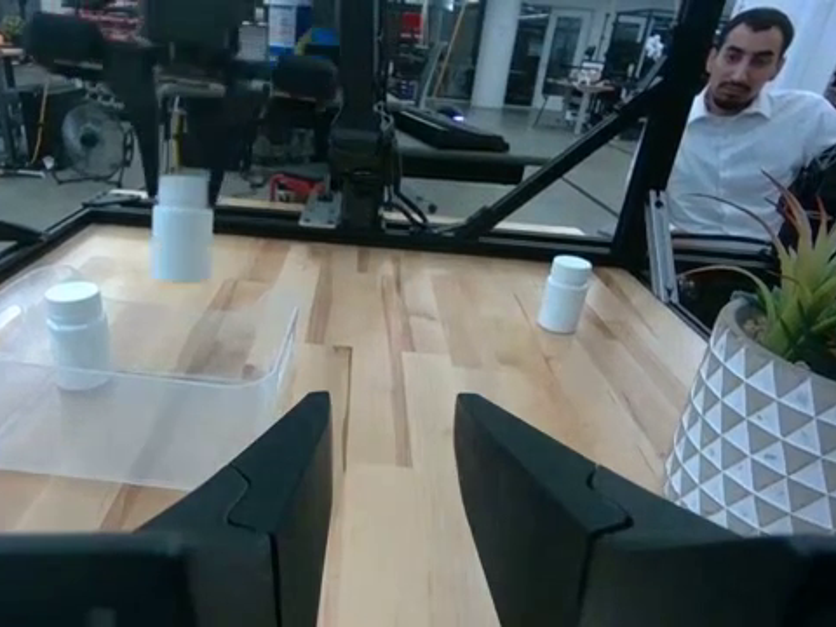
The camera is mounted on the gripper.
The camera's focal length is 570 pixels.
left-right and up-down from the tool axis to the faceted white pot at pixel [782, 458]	right: 8.2in, down: 4.2in
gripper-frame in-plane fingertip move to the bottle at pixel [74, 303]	left: 6.7in, down: 1.9in
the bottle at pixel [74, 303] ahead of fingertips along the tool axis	8.5in
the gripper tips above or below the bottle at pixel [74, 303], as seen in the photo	below
